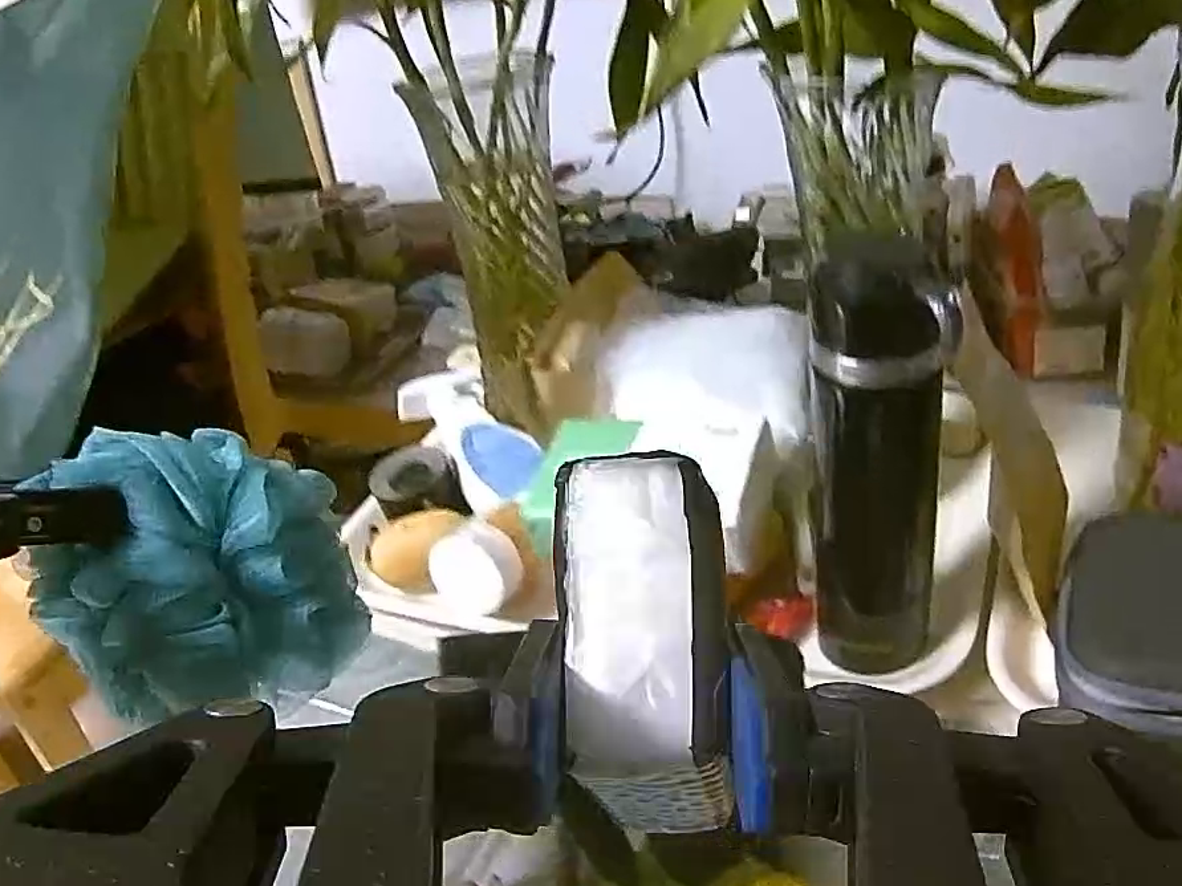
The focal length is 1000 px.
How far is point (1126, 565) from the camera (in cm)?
47.1
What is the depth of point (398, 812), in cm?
7.0
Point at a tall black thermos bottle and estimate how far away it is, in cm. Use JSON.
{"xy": [884, 317], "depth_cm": 42.6}
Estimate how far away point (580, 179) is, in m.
1.241
